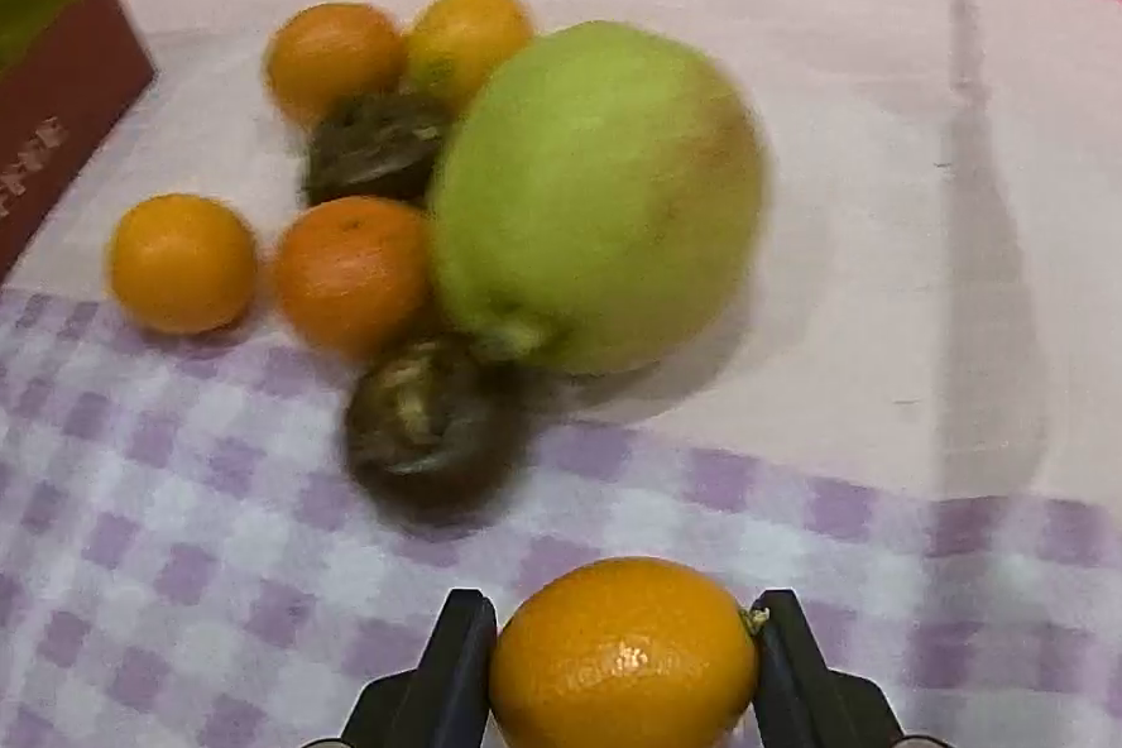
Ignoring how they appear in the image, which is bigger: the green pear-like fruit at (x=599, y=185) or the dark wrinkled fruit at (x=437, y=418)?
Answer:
green pear-like fruit
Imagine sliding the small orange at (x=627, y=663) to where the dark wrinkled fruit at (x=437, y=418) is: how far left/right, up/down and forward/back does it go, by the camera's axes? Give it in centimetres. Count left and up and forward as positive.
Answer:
3.4, 3.1, 4.3
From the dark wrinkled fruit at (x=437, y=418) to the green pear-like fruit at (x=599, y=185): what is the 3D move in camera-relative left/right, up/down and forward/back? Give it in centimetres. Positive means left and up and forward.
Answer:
-3.0, 3.7, -1.9
